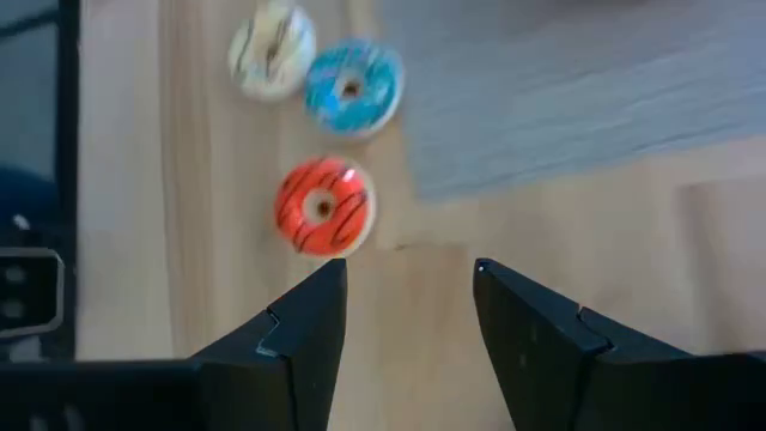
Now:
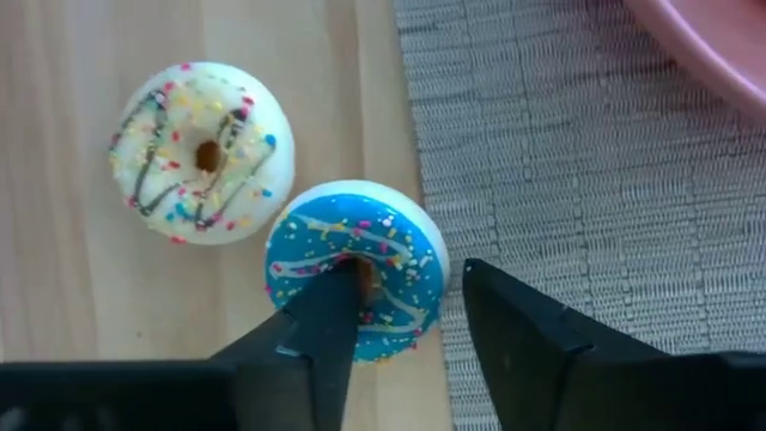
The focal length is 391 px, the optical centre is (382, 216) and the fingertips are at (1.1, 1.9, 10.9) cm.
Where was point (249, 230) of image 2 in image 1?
[290, 87]
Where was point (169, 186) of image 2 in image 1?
[253, 62]
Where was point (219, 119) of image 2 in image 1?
[277, 27]
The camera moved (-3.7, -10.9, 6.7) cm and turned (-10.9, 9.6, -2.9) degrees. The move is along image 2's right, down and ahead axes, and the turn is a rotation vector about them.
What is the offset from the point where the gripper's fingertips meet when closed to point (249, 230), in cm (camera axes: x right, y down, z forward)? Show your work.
In image 1: (290, 87)
Lens distortion: small
Corrected for the turn = (290, 87) rotated by (10.9, -9.6, 2.9) degrees = (215, -20)
Disparity in y = -20 - 230 = -250 px
Pixels from centre = -20 - 216 = -236 px
Depth = (focal length * move down - pixels from centre * move ahead) / disparity = (391 * (-10.9) - (-236) * 6.7) / (-250) = (-4261.9 - (-1581.2)) / (-250) = -2680.7 / (-250) = 10.7 cm
Right of the camera = (x - centre x) * depth / focal length = (249 - 382) * 10.7 / 391 = -3.6 cm
Down from the camera = (y - centre y) * depth / focal length = (230 - 216) * 10.7 / 391 = 0.4 cm
Offset = (right, down, depth) - fingertips = (-3.6, 0.4, 10.7) - (1.1, 1.9, 10.9) = (-4.7, -1.5, -0.2) cm
Between the fingers? maybe
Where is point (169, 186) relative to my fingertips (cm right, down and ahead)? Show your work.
In image 1: (253, 62)
Lens distortion: small
Corrected for the turn = (253, 62) rotated by (10.9, -9.6, 2.9) degrees = (168, -59)
Disparity in y = -59 - 186 = -245 px
Pixels from centre = -59 - 216 = -275 px
Depth = (focal length * move down - pixels from centre * move ahead) / disparity = (391 * (-10.9) - (-275) * 6.7) / (-245) = (-4261.9 - (-1842.5)) / (-245) = -2419.4 / (-245) = 9.9 cm
Right of the camera = (x - centre x) * depth / focal length = (169 - 382) * 9.9 / 391 = -5.4 cm
Down from the camera = (y - centre y) * depth / focal length = (186 - 216) * 9.9 / 391 = -0.8 cm
Offset = (right, down, depth) - fingertips = (-5.4, -0.8, 9.9) - (1.1, 1.9, 10.9) = (-6.5, -2.7, -1.0) cm
Between the fingers? no
